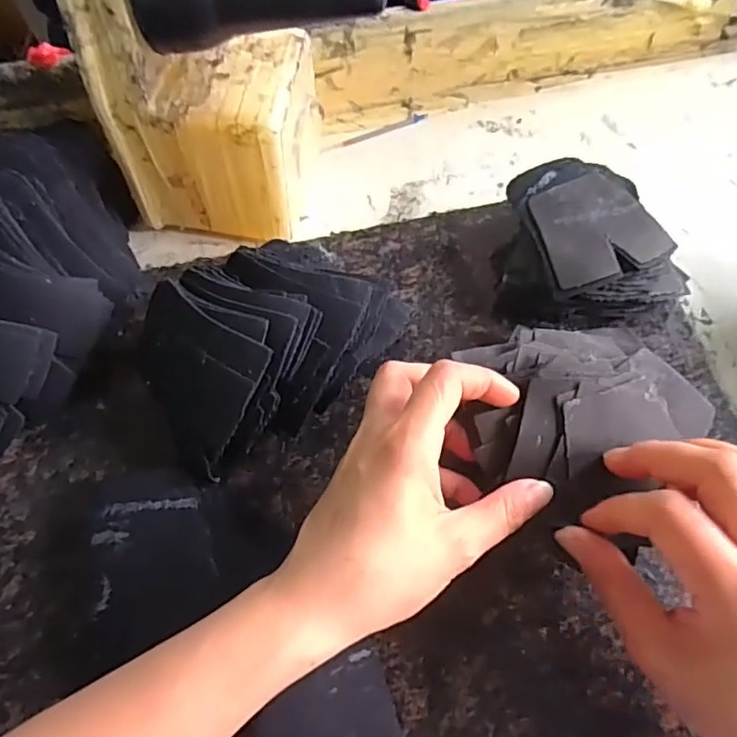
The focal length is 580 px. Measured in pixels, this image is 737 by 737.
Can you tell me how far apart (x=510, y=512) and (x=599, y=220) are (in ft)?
0.688

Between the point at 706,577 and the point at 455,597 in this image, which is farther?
the point at 455,597

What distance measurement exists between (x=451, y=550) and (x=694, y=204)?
386mm

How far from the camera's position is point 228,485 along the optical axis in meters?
0.346

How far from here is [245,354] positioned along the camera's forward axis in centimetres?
30.6

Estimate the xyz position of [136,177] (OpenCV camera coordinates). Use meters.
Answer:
(-0.164, -0.134, 0.420)

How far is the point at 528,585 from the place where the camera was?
12.57 inches

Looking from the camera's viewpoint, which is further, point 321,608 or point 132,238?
point 132,238

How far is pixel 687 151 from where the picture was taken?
504 mm

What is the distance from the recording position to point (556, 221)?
0.380 meters

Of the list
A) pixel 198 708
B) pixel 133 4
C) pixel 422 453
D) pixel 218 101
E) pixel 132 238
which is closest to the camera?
pixel 198 708

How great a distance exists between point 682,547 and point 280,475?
219 millimetres

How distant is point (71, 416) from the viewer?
1.227 feet

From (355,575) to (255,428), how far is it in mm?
116

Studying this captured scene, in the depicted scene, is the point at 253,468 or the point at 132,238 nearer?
the point at 253,468

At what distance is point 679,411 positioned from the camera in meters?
0.304

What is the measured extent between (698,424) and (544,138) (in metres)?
0.308

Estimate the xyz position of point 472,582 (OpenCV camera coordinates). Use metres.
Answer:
(0.058, 0.120, 0.320)

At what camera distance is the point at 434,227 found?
0.439 metres

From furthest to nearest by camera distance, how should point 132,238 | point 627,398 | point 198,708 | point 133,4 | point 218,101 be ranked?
point 132,238 → point 218,101 → point 133,4 → point 627,398 → point 198,708

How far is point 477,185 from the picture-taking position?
0.492m

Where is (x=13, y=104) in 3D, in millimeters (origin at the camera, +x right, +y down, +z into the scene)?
(-282, -209, 472)

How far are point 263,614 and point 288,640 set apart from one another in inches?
0.57
